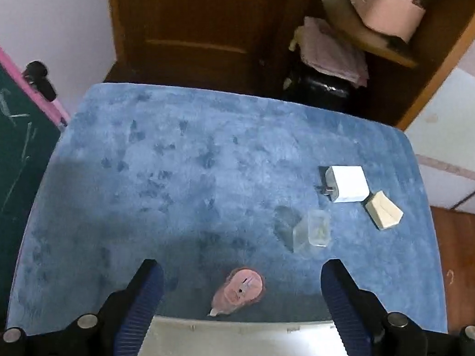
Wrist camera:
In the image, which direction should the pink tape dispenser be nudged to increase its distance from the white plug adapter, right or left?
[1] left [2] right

1

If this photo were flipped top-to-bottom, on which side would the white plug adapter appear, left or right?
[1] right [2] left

1

